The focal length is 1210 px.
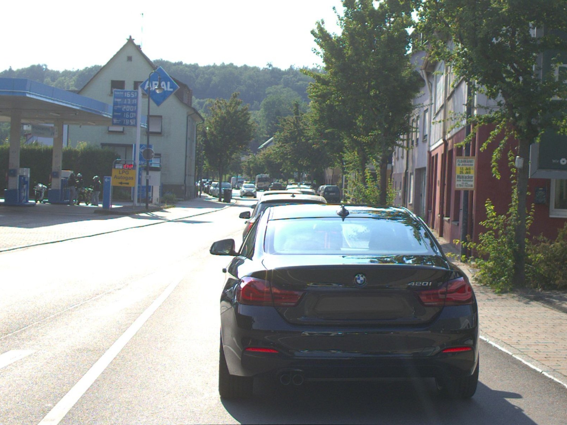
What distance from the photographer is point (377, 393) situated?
319 inches

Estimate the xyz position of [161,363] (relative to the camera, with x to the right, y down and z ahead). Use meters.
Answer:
(-1.05, 1.30, 10.48)

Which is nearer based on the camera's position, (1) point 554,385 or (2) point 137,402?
(2) point 137,402

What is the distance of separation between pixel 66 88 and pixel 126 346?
41.2 m

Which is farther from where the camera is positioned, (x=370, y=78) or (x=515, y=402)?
(x=370, y=78)

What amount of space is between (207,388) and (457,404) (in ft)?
6.40

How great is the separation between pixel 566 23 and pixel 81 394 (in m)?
10.1

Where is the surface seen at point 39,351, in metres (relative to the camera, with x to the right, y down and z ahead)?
(-2.23, 1.26, 11.09)

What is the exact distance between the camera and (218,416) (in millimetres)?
8033

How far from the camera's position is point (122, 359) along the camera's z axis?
34.9 feet

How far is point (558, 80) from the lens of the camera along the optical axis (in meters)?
16.0

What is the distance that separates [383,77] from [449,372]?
28.1 metres

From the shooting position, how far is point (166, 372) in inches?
386

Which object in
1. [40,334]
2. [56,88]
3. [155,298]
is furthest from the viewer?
[56,88]

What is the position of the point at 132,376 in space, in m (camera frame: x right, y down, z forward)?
(-1.21, 1.30, 9.69)

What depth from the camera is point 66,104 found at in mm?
55788

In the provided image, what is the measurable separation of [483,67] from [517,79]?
112cm

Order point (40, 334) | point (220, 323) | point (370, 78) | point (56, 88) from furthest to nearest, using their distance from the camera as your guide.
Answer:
point (56, 88) → point (370, 78) → point (220, 323) → point (40, 334)

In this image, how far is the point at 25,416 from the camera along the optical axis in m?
8.03

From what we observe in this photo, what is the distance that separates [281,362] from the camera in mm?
7444

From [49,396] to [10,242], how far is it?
2137 cm

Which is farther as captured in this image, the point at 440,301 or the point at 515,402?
the point at 515,402

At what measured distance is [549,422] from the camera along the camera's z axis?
803cm
